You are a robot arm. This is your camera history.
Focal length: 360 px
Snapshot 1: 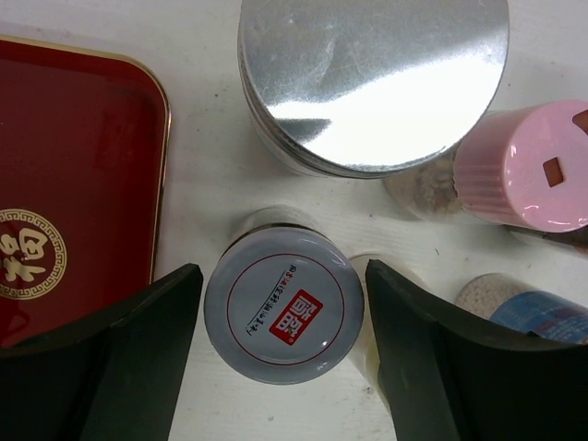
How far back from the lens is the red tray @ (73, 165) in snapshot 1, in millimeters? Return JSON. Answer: {"answer_mm": 212}
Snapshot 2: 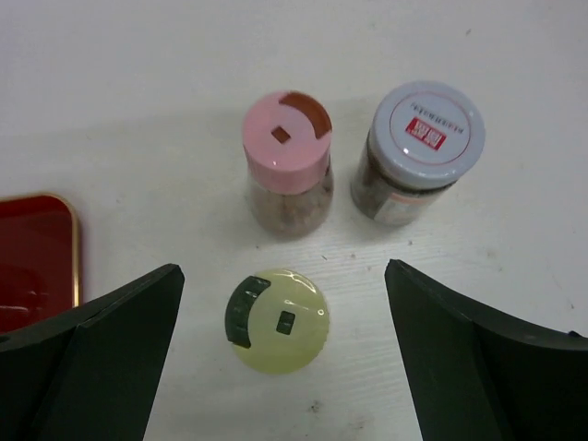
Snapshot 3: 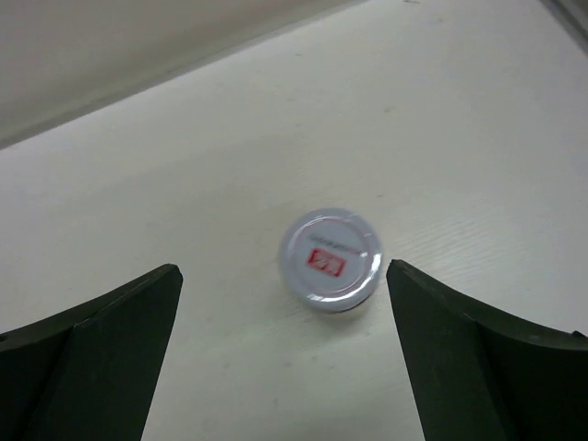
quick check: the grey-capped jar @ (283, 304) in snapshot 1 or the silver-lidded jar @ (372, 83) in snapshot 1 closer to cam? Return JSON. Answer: {"answer": "silver-lidded jar"}
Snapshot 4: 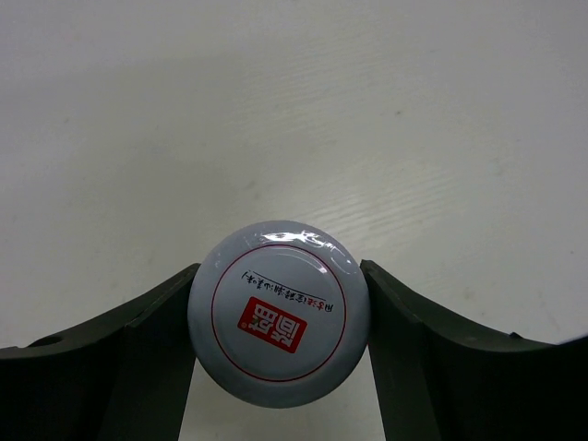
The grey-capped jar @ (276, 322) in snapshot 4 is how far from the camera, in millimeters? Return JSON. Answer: {"answer_mm": 112}
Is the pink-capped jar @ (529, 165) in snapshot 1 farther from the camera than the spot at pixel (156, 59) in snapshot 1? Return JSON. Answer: {"answer": false}
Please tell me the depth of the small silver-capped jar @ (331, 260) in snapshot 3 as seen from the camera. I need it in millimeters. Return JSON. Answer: {"answer_mm": 210}
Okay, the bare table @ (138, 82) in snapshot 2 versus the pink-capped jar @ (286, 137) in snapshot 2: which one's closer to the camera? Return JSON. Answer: {"answer": "pink-capped jar"}
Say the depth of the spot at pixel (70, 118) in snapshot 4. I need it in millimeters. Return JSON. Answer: {"answer_mm": 238}
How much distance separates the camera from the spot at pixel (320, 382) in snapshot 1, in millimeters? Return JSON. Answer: {"answer_mm": 243}
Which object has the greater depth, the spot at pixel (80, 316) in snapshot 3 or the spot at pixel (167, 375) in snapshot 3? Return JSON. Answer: {"answer": "spot at pixel (167, 375) in snapshot 3"}
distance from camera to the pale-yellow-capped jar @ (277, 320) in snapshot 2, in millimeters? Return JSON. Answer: {"answer_mm": 159}
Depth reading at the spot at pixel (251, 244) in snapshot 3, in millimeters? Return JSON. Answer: {"answer_mm": 324}
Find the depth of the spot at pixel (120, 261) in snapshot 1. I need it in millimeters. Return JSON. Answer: {"answer_mm": 221}
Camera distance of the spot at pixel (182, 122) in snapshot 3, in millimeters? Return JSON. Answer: {"answer_mm": 383}
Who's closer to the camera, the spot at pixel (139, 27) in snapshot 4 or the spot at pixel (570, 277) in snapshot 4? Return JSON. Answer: {"answer": "spot at pixel (570, 277) in snapshot 4"}
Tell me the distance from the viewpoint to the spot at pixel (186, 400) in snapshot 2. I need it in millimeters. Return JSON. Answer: {"answer_mm": 249}
